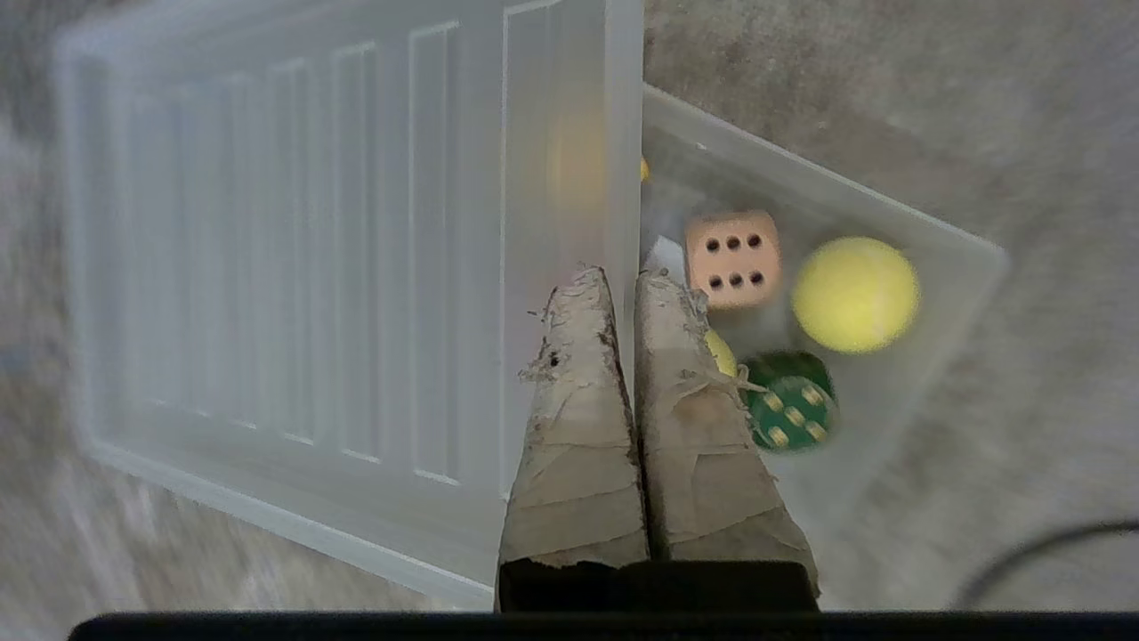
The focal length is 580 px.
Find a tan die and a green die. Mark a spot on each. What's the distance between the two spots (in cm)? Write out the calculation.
Tan die: at (734, 261), depth ≈ 32.6 cm
Green die: at (791, 401), depth ≈ 34.1 cm
Offset in the image plane ≈ 9.0 cm
Depth offset = 34.1 - 32.6 = 1.5 cm
Distance = sqrt(offset in the image plane^2 + depth offset^2) = sqrt(9.0^2 + 1.5^2) = 9.1 cm
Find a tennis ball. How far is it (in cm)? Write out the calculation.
Pixel: (854, 294)
Opposite edges: (799, 275), (915, 317)
Span in the image = sqrt((915 - 799)^2 + (317 - 275)^2) = 123 px
Real span ≈ 6.8 cm
Depth = focal length * real span / span in the image = 580 * 6.8 / 123 = 32.1 cm
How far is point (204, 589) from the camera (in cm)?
48.0
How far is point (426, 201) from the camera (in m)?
0.19
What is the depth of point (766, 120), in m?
0.36
